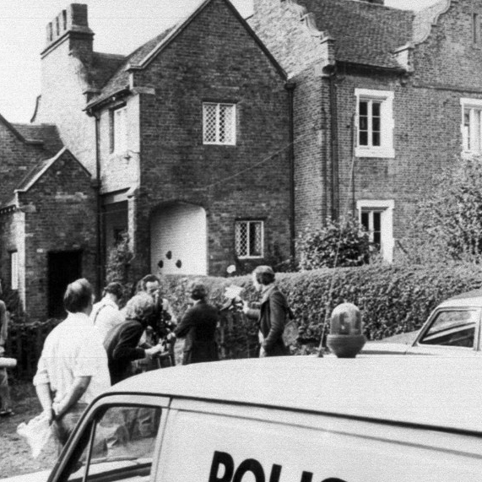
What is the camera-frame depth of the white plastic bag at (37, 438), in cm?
495.7
